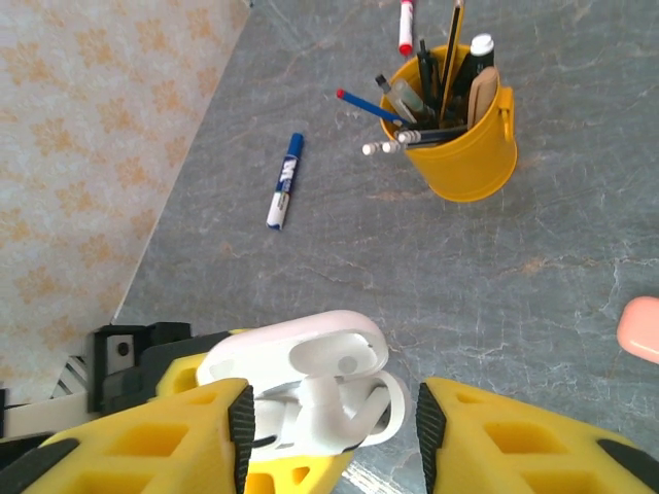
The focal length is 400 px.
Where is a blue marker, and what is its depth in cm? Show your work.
Position in the image: (286, 175)
Opposite edges: (273, 227), (299, 134)
Apparent span = sqrt((299 - 273)**2 + (227 - 134)**2) = 97 px
True span ~ 12.7 cm
Distance = focal length * true span / apparent span = 400 * 12.7 / 97 = 52.4 cm
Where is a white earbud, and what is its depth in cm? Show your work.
Position in the image: (325, 431)
Opposite edges: (298, 413), (379, 418)
Apparent span = sqrt((379 - 298)**2 + (418 - 413)**2) = 81 px
True span ~ 2.5 cm
Distance = focal length * true span / apparent span = 400 * 2.5 / 81 = 12.3 cm
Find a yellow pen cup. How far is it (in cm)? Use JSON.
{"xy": [465, 169], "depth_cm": 33.7}
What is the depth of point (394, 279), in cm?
41.5
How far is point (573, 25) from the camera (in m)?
0.39
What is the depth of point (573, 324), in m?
0.33
